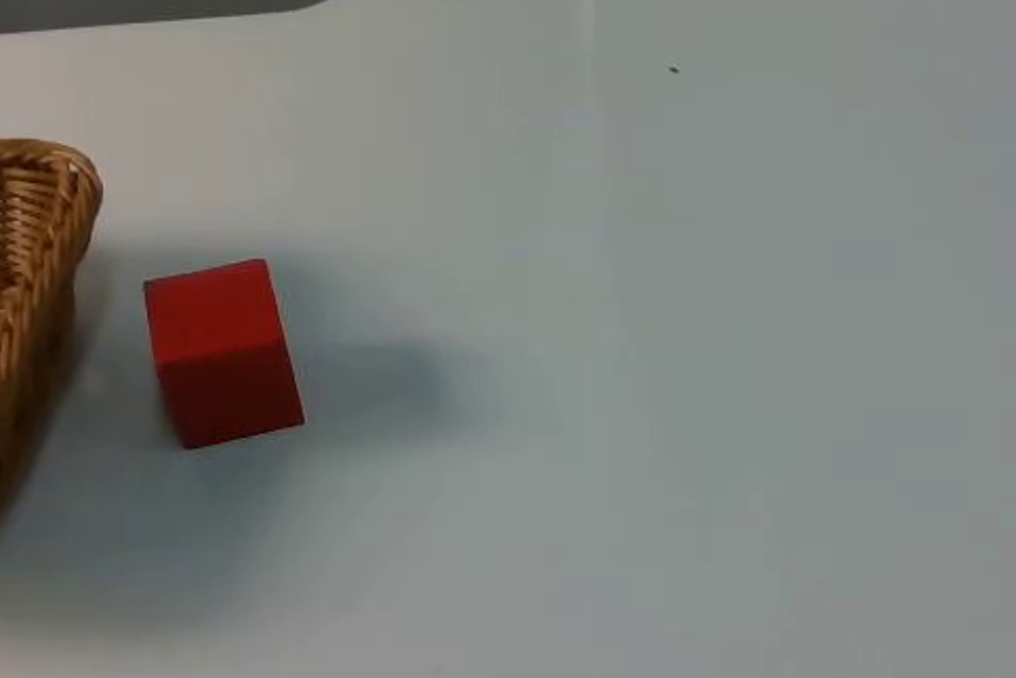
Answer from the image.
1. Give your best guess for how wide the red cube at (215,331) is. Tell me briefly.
The width of the red cube at (215,331) is 4.9 centimeters.
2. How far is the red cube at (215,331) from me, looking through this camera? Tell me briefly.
The camera is separated from the red cube at (215,331) by 48.5 centimeters.
